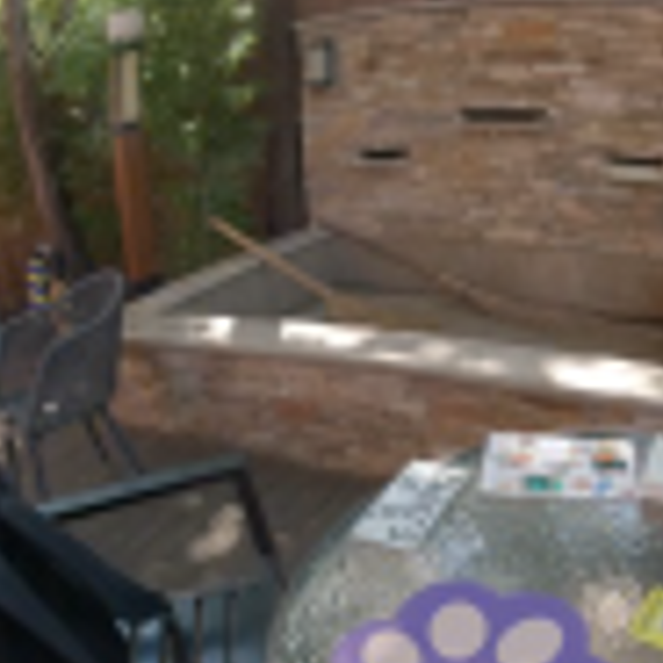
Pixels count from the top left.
Please report the distance between the lens and the spot at (x=104, y=263).
Options: 8.20 m | 2.51 m | 4.53 m
Answer: 4.53 m
Which is at a greater distance from the camera, the stone wall at (x=500, y=111) or the spot at (x=234, y=536)?
Options: the stone wall at (x=500, y=111) | the spot at (x=234, y=536)
Answer: the stone wall at (x=500, y=111)
Determine the additional camera distance of the spot at (x=270, y=457) over the spot at (x=450, y=529).
Options: 0.93 m | 1.67 m
Answer: 1.67 m
